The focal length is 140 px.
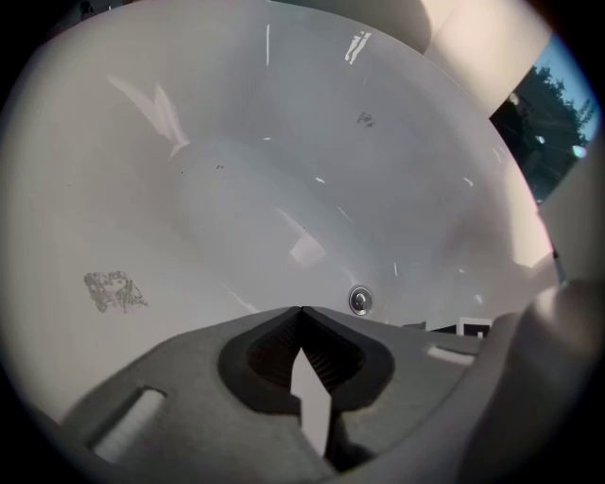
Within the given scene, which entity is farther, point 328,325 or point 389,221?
point 389,221

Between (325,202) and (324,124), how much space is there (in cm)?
21.6

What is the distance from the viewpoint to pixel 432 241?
0.301 m

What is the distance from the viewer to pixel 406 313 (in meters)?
0.305

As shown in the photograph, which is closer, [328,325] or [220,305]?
[328,325]

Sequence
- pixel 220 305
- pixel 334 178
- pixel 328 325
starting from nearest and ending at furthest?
pixel 328 325, pixel 220 305, pixel 334 178

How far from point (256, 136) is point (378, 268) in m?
0.515

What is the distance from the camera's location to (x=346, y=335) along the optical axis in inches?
2.55

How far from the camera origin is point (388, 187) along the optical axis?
0.320 meters

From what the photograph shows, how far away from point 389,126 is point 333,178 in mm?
193

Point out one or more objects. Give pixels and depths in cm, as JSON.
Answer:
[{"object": "drain", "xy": [359, 302], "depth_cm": 32.4}]

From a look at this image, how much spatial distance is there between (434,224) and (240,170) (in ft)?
1.766

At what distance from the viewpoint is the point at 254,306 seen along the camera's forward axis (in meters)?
0.285

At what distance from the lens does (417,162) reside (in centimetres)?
25.5

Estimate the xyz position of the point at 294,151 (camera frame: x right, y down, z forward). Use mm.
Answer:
(-23, -253, 368)

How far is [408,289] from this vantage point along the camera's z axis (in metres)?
0.324

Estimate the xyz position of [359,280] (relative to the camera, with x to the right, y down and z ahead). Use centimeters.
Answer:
(14.4, 10.2, 33.8)

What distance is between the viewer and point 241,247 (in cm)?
31.4
